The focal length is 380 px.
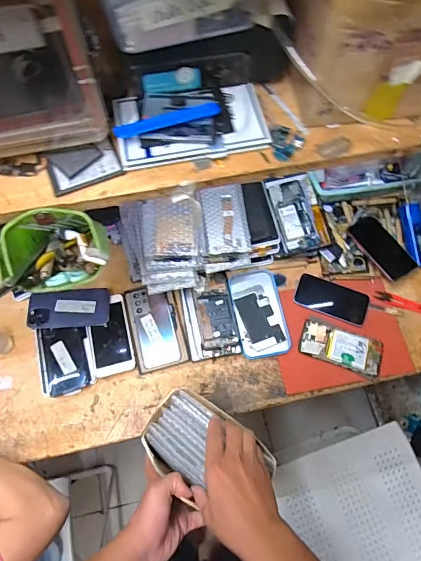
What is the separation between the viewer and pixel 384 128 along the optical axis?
452 mm

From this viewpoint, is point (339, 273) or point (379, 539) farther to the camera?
point (379, 539)

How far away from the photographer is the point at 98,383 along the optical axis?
0.735 m

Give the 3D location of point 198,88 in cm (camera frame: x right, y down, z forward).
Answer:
(-1.5, -22.5, 44.8)

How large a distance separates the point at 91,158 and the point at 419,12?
1.114 feet

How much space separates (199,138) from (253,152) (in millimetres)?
64

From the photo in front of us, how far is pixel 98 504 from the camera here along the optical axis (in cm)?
132.7

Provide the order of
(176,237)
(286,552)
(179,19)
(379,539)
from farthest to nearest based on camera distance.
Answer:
1. (379,539)
2. (176,237)
3. (286,552)
4. (179,19)

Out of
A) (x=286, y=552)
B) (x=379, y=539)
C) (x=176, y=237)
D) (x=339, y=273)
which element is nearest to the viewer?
(x=286, y=552)

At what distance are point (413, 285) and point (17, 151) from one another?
0.770m

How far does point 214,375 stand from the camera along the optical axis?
0.739 m

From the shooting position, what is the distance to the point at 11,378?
2.442 feet

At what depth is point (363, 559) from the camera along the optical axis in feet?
2.932

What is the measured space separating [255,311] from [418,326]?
1.100 feet

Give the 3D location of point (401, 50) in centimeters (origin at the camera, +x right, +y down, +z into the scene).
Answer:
(18.3, -22.2, 36.8)

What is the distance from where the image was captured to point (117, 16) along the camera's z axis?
0.341 meters

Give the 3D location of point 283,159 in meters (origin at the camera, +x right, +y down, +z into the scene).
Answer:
(0.083, -0.138, 0.436)

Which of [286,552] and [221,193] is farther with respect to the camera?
[221,193]

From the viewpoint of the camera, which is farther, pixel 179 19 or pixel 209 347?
pixel 209 347

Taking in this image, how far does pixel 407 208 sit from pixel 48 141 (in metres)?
0.713

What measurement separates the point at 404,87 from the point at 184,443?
1.727ft

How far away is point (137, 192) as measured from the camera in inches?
16.81

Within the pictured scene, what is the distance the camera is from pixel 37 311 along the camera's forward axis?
0.768m
